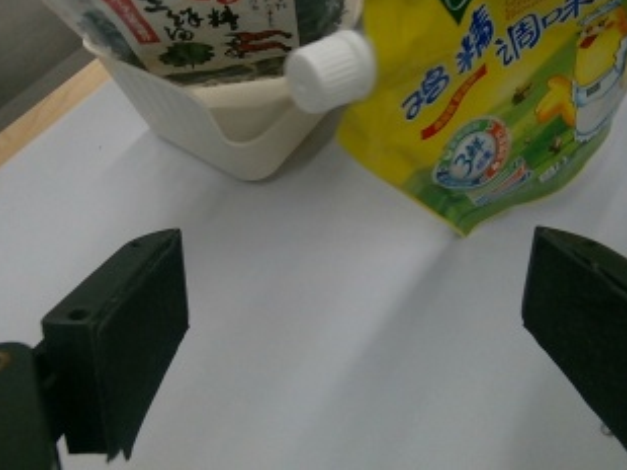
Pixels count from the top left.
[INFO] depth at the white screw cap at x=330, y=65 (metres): 0.126
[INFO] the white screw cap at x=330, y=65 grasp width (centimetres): 2.7
